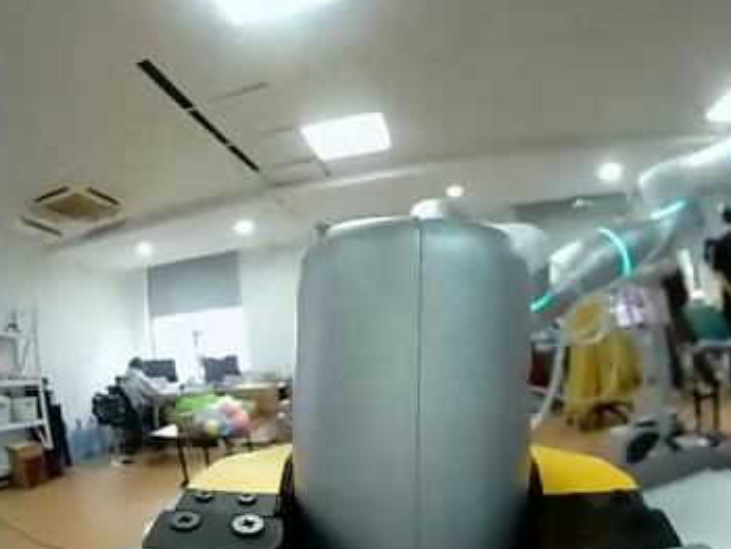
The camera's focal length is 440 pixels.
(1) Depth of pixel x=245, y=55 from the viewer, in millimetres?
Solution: 2159 millimetres.
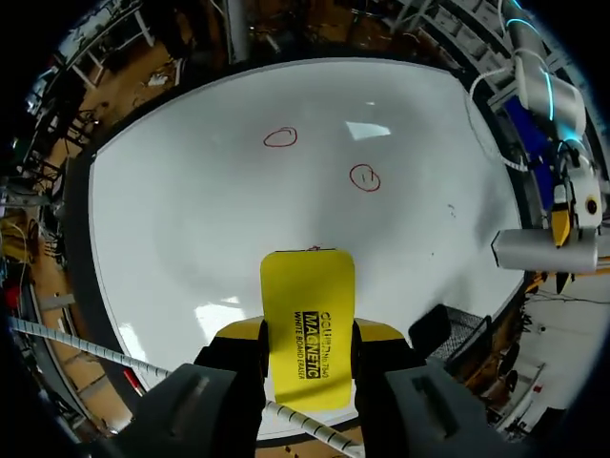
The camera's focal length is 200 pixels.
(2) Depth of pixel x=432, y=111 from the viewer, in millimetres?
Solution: 273 millimetres.
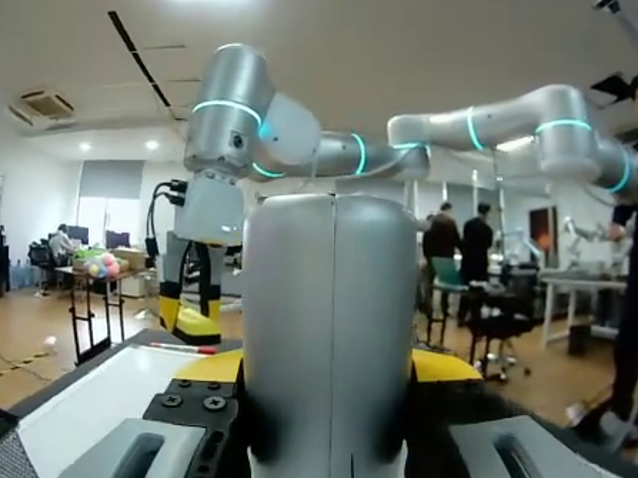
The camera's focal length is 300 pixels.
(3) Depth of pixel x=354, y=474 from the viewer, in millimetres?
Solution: 68 millimetres.
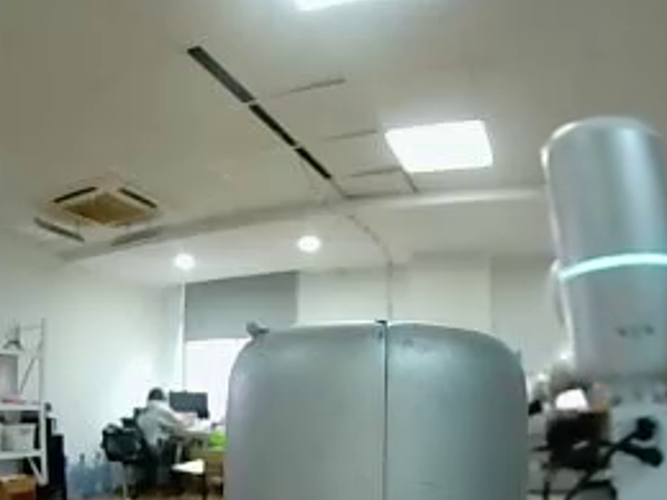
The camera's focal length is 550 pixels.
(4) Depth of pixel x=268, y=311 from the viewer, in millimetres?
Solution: 5600 millimetres.
